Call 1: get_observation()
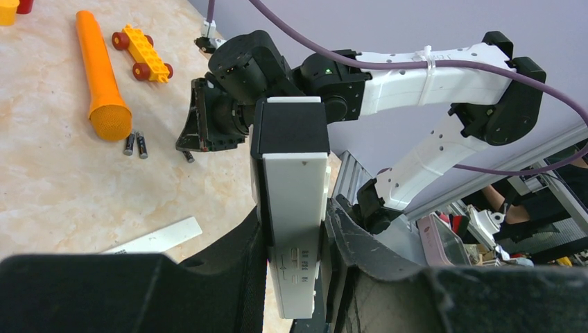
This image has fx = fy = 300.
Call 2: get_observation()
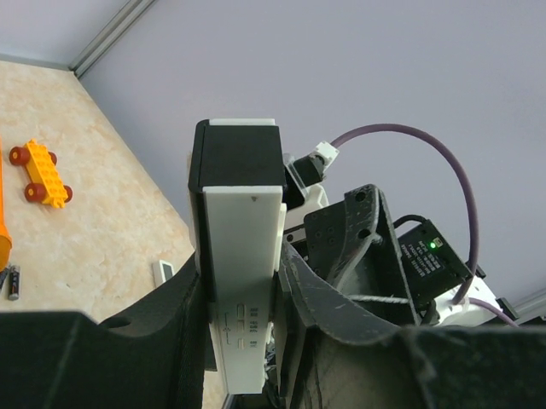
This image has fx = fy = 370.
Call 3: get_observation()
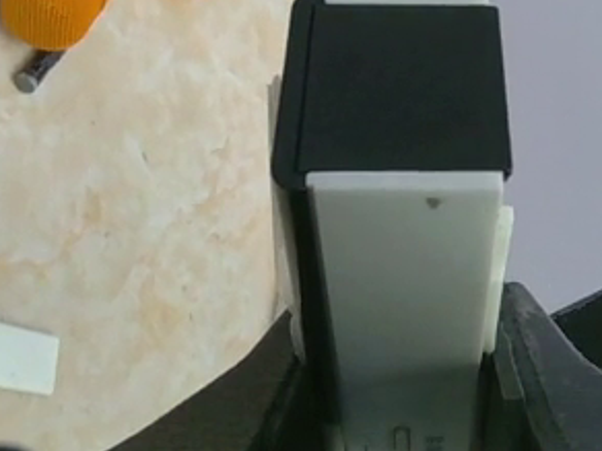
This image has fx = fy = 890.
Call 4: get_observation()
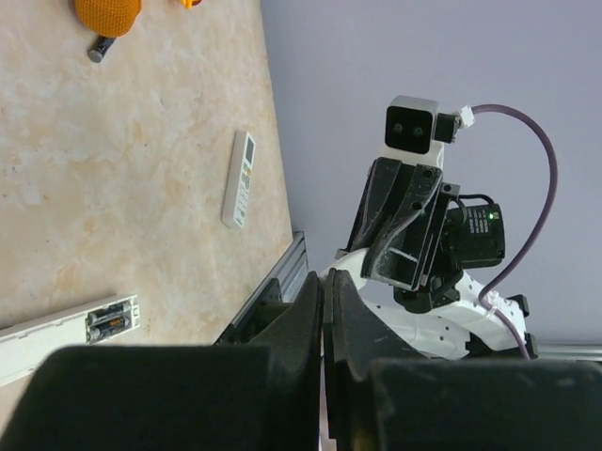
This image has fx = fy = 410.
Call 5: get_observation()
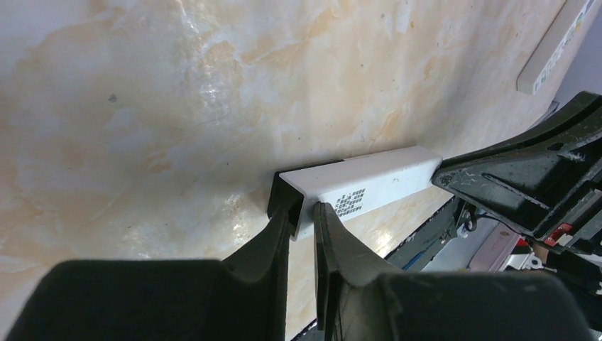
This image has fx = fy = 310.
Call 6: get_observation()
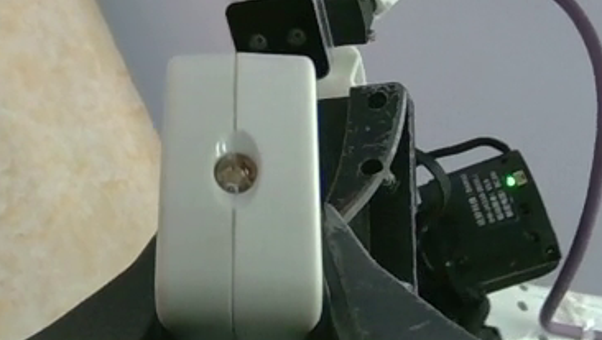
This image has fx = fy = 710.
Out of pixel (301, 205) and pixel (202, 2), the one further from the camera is pixel (202, 2).
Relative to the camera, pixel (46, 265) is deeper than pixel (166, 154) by 50.4 cm.
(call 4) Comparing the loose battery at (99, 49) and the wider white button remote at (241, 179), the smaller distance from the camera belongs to the loose battery.
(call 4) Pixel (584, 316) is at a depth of 83.6 cm.
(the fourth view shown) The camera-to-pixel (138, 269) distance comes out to 40.4 cm.
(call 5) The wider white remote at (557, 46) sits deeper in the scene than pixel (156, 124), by 24.6 cm.
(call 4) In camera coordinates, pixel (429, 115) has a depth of 33.4 cm.
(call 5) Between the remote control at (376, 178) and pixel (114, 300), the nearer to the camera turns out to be pixel (114, 300).
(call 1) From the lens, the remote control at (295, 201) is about 10.0 cm away.
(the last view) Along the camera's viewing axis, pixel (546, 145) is 83.4 cm out.
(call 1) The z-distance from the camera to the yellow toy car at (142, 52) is 49.4 cm.
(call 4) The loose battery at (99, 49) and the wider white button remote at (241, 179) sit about 26.7 cm from each other.
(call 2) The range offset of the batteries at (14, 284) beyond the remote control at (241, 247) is 30.4 cm.
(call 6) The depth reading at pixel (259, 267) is 9.2 cm.
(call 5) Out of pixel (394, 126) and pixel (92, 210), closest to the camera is pixel (92, 210).
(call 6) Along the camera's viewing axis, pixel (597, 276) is 86.0 cm out.
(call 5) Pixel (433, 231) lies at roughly 41.5 cm from the camera.
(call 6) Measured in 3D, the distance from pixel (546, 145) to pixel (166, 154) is 79.7 cm.
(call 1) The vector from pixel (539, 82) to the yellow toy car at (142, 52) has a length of 56.5 cm.
